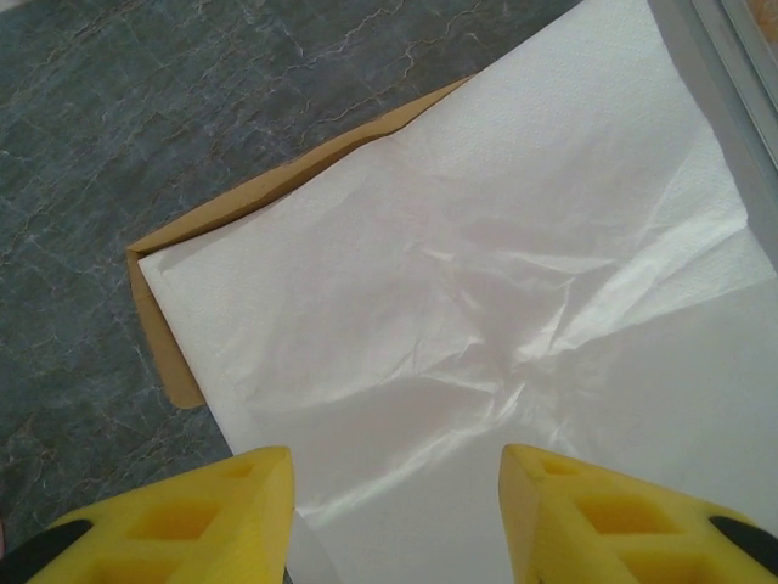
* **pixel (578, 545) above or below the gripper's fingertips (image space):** Below.
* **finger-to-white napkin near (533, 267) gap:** 10.4 cm.
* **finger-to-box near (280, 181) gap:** 12.0 cm.
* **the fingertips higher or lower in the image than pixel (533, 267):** Lower.
